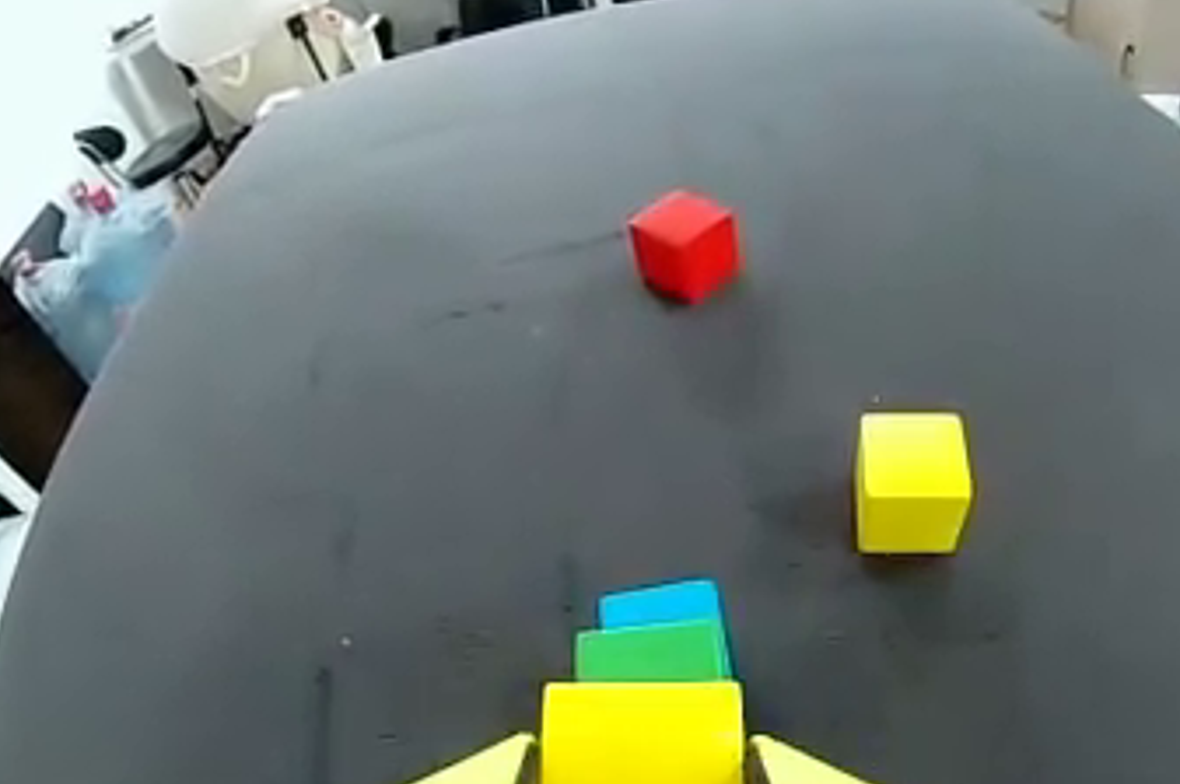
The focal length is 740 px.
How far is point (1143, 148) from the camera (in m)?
0.326
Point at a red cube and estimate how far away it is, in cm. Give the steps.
Position in the image: (688, 239)
Edges: (635, 248), (737, 248)
Size in the image = 737 - 635 = 102 px
Actual size ≈ 4.1 cm
Distance = focal length · actual size / size in the image = 740 · 4.1 / 102 = 29.7 cm
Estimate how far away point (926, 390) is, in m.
0.250
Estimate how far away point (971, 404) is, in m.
0.243
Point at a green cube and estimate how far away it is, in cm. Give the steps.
Position in the image: (681, 652)
Edges: (575, 651), (726, 651)
Size in the image = 726 - 575 = 151 px
Actual size ≈ 3.1 cm
Distance = focal length · actual size / size in the image = 740 · 3.1 / 151 = 15.2 cm
